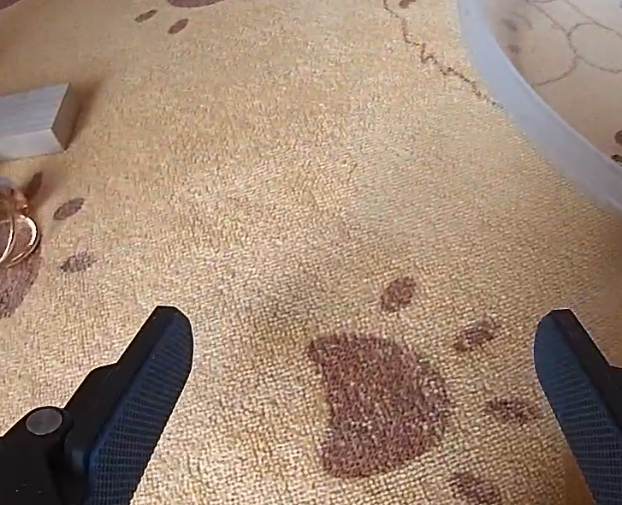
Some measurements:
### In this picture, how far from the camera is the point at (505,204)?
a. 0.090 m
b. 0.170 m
b. 0.170 m

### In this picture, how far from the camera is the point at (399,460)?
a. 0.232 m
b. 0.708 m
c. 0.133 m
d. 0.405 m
c. 0.133 m

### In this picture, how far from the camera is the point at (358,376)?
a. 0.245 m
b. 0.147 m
b. 0.147 m

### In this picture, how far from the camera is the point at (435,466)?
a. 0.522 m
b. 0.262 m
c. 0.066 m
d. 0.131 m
d. 0.131 m

